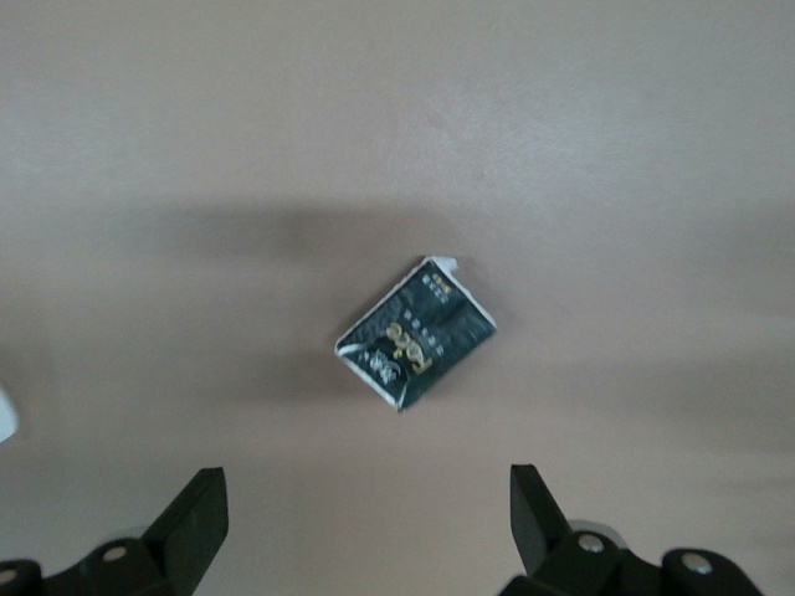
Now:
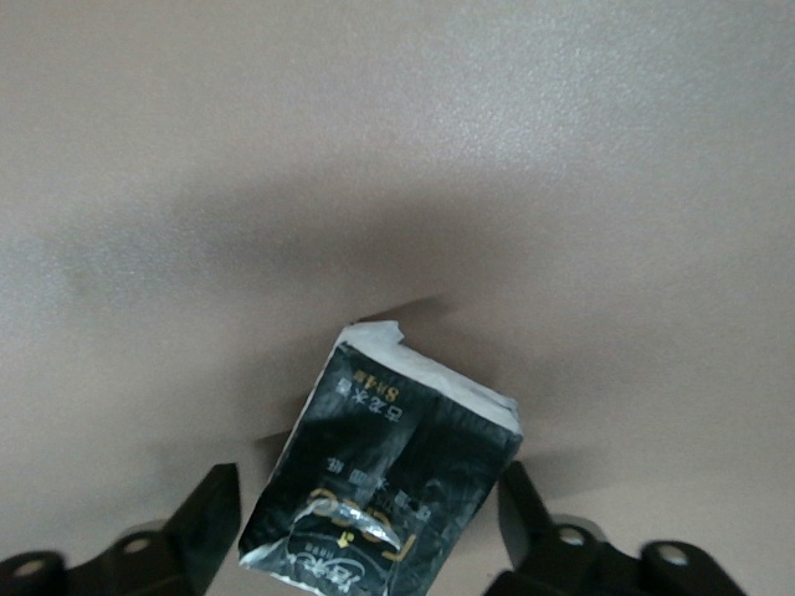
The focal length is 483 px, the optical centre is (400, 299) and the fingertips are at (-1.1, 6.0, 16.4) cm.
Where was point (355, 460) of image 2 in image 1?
[418, 315]
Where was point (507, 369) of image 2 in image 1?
[495, 307]
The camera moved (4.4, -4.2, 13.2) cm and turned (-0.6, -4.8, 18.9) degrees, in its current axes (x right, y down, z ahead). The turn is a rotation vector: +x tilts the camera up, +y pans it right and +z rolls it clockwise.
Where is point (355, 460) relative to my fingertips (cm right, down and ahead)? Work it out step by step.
Same point in image 1: (418, 315)
Lens distortion: small
Without the rotation = (418, 315) rotated by (0.6, 4.8, -18.9) degrees = (461, 297)
Shift in y = 297 - 460 = -163 px
Pixels from centre = 297 - 299 = -2 px
Depth = (focal length · move down - pixels from centre · move ahead) / shift = (483 · (-4.2) - (-2) · 13.2) / (-163) = (-2028.6 - (-26.4)) / (-163) = -2002.2 / (-163) = 12.3 cm
Right of the camera = (x - centre x) · depth / focal length = (355 - 400) · 12.3 / 483 = -1.1 cm
Down from the camera = (y - centre y) · depth / focal length = (460 - 299) · 12.3 / 483 = 4.1 cm
From the fingertips = (right, down, depth) - fingertips = (-1.1, 4.1, 12.3) - (-1.1, 6.0, 16.4) = (0.0, -1.9, -4.1) cm
Between the fingers? no
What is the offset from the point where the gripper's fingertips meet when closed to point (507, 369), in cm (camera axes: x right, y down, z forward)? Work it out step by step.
Same point in image 1: (495, 307)
Lens distortion: small
Without the rotation = (495, 307) rotated by (0.6, 4.8, -18.9) degrees = (534, 264)
Shift in y = 264 - 369 = -105 px
Pixels from centre = 264 - 299 = -35 px
Depth = (focal length · move down - pixels from centre · move ahead) / shift = (483 · (-4.2) - (-35) · 13.2) / (-105) = (-2028.6 - (-462)) / (-105) = -1566.6 / (-105) = 14.9 cm
Right of the camera = (x - centre x) · depth / focal length = (507 - 400) · 14.9 / 483 = 3.3 cm
Down from the camera = (y - centre y) · depth / focal length = (369 - 299) · 14.9 / 483 = 2.2 cm
From the fingertips = (right, down, depth) - fingertips = (3.3, 2.2, 14.9) - (-1.1, 6.0, 16.4) = (4.4, -3.8, -1.5) cm
Between the fingers? no
